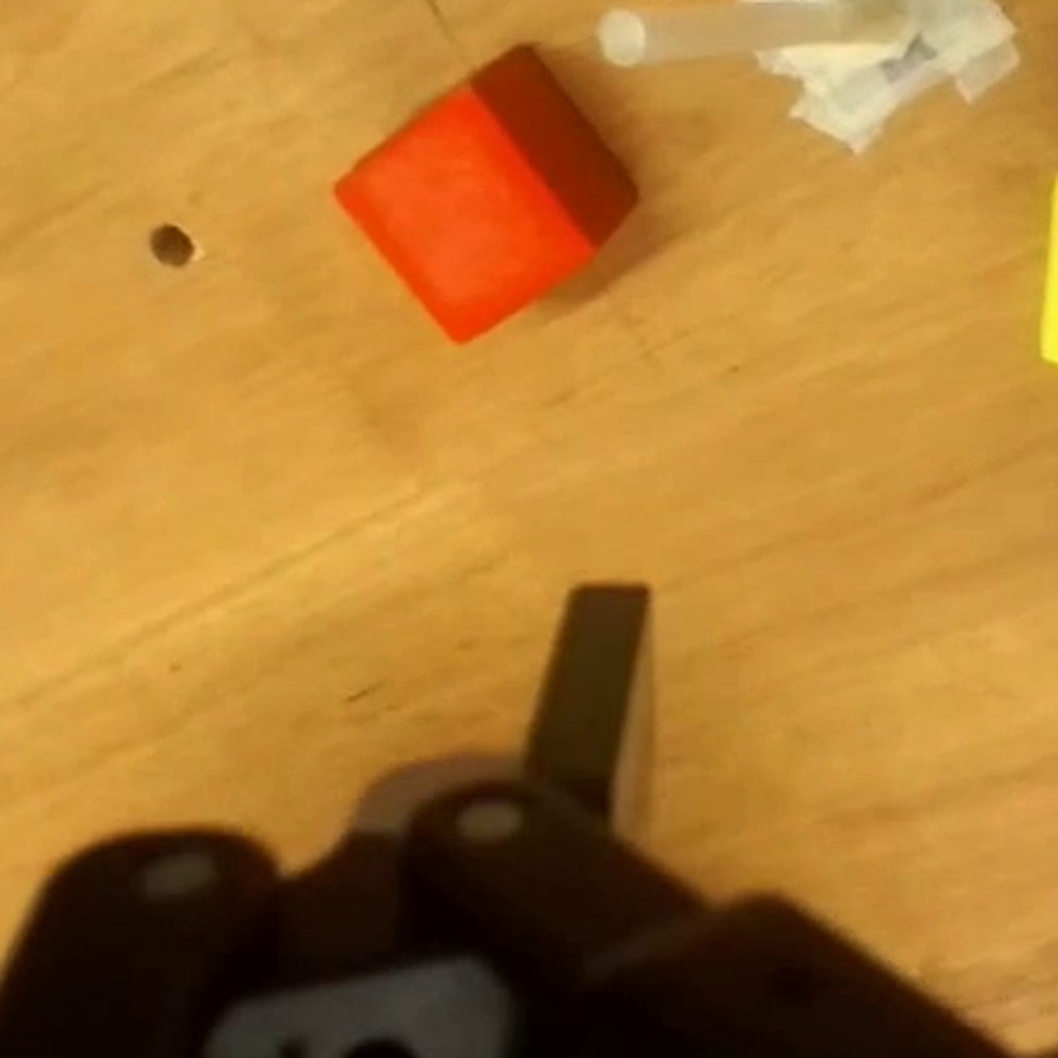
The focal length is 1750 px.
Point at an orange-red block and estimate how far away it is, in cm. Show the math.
Pixel: (484, 194)
Edge pixels: (397, 269), (588, 122)
Size in pixels = √((588 − 397)² + (269 − 122)²) = 241 px
Actual size ≈ 4.4 cm
Distance = focal length × actual size / size in pixels = 1750 × 4.4 / 241 = 32.0 cm
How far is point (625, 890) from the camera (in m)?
0.107
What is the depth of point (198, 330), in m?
0.370
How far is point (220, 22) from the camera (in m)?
0.337
